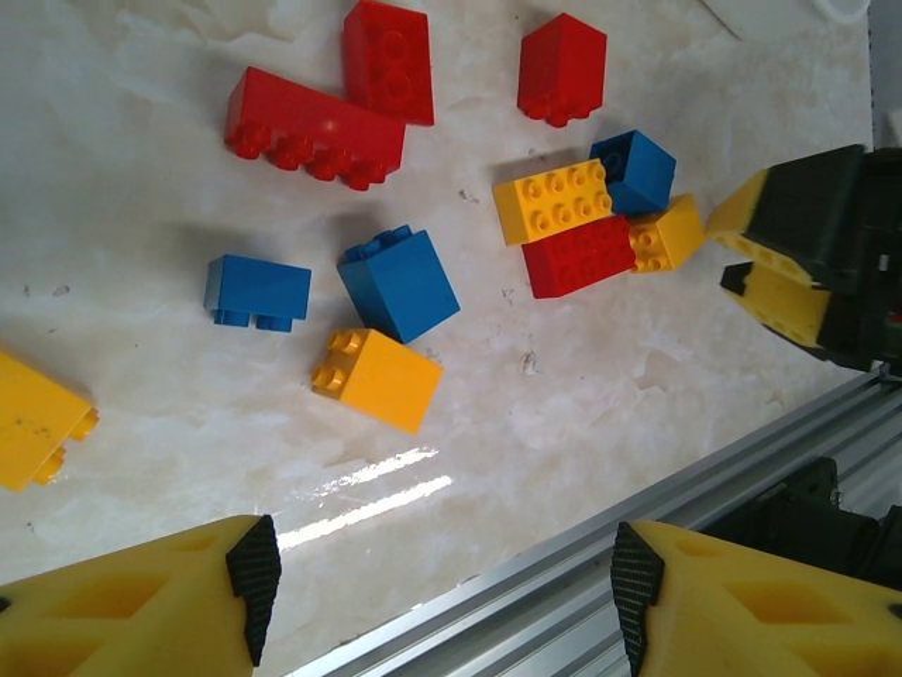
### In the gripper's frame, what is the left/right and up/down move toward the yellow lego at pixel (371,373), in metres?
0.030 metres to the left / 0.036 metres down.

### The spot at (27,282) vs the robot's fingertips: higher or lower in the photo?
Higher.

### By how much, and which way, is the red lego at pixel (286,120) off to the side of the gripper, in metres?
0.058 metres to the left.

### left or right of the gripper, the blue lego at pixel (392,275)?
Left.

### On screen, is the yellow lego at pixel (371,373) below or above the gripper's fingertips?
Above.

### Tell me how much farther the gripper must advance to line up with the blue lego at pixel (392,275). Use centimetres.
14.5 centimetres.

